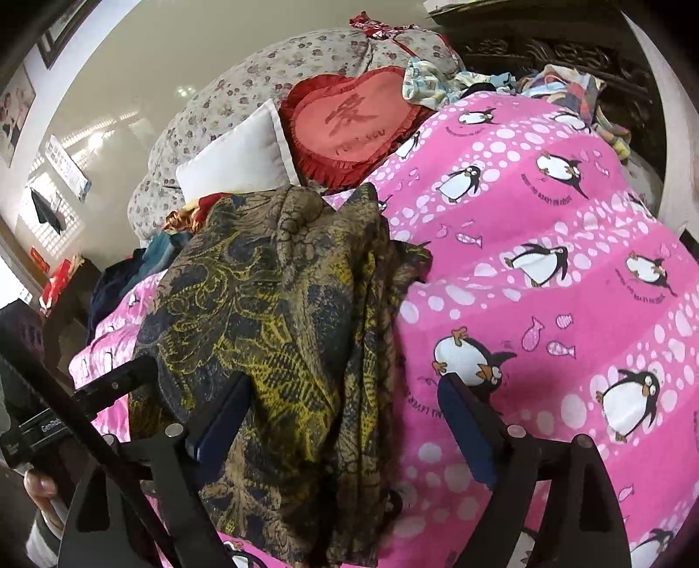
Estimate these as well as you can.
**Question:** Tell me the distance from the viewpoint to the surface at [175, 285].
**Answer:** From where the picture was taken, the surface at [175, 285] is about 18 centimeters away.

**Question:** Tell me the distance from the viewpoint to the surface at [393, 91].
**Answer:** From where the picture was taken, the surface at [393, 91] is about 46 centimeters away.

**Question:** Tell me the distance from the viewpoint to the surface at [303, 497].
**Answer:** From where the picture was taken, the surface at [303, 497] is about 10 centimeters away.

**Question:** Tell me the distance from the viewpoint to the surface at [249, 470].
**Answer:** From where the picture was taken, the surface at [249, 470] is about 11 centimeters away.

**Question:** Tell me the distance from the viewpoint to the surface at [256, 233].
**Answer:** From where the picture was taken, the surface at [256, 233] is about 20 centimeters away.

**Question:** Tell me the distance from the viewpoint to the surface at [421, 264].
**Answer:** From where the picture was taken, the surface at [421, 264] is about 20 centimeters away.

